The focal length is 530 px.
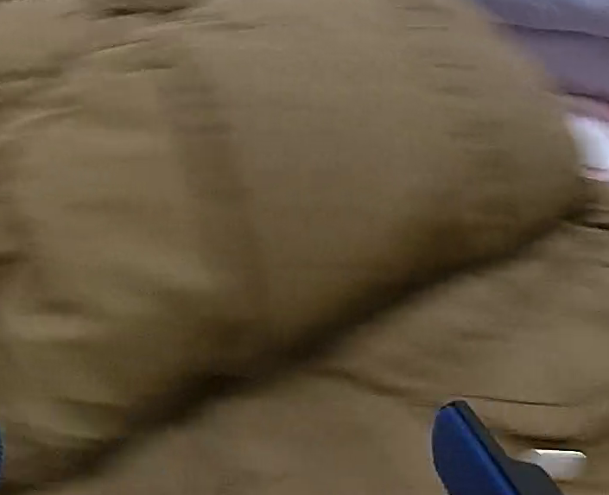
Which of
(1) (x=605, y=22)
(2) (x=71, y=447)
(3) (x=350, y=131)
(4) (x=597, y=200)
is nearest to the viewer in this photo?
(2) (x=71, y=447)

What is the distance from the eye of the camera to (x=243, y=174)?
17.6 cm

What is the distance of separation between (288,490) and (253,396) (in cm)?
3.6

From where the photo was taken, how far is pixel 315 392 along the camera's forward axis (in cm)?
18.4

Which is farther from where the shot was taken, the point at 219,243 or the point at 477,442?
the point at 219,243

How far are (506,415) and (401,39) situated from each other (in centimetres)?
15.8

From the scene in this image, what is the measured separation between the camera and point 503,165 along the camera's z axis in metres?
0.22

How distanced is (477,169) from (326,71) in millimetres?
74

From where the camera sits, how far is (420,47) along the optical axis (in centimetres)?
21.8

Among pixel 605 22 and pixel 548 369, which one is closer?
pixel 548 369

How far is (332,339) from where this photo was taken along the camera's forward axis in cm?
19.8

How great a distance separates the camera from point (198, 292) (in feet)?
0.55

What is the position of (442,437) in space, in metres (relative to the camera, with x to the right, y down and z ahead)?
(0.032, 0.042, 0.111)

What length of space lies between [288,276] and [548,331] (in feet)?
0.39

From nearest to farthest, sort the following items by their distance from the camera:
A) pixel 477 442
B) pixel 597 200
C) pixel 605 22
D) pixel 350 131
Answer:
pixel 477 442, pixel 350 131, pixel 597 200, pixel 605 22

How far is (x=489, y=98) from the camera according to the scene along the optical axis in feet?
0.74

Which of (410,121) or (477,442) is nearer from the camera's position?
(477,442)

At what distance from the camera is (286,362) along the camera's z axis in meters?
0.19

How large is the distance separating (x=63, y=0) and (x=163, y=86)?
0.634ft

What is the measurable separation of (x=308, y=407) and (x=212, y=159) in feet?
0.30

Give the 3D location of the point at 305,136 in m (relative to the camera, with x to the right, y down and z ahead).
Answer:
(0.001, -0.039, 0.184)

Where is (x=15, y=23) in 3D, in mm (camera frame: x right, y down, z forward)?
(-174, -143, 274)

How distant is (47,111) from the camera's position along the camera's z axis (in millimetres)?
181
